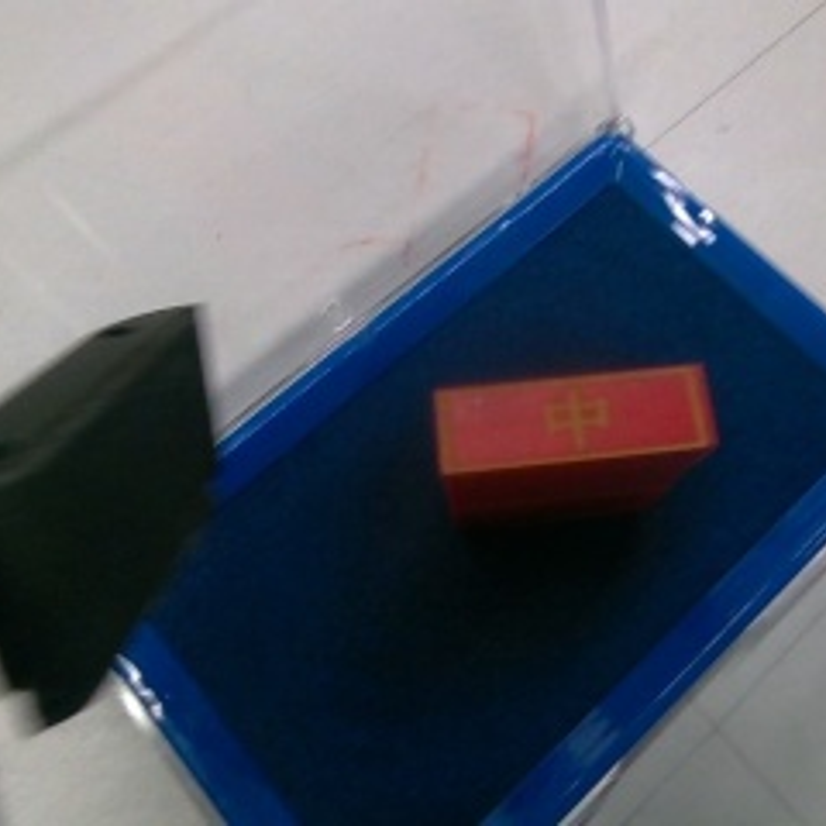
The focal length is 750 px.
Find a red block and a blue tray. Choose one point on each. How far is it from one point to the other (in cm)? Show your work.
Red block: pixel (573, 435), depth: about 8.9 cm
Blue tray: pixel (717, 607), depth: about 12.1 cm
Offset in the image plane: about 4.0 cm
Depth offset = 12.1 - 8.9 = 3.2 cm
Total distance = sqrt(offset in the image plane^2 + depth offset^2) = sqrt(4.0^2 + 3.2^2) = 5.1 cm
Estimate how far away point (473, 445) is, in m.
0.089
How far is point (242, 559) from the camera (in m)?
0.125
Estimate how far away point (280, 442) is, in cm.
13.0
